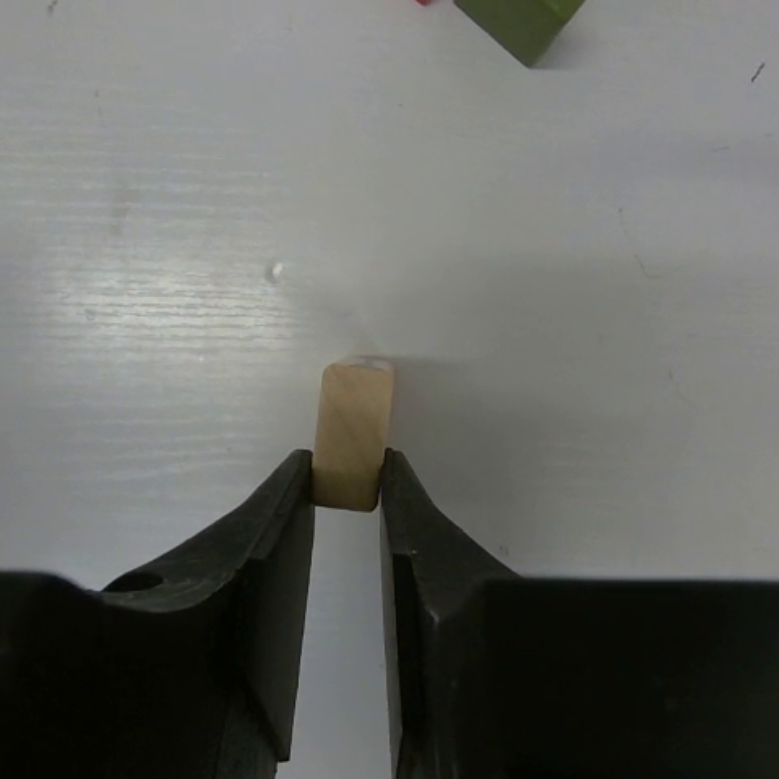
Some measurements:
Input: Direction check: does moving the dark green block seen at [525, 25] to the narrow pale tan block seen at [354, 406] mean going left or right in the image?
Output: Left
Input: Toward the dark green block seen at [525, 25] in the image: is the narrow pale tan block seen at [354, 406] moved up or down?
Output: Up
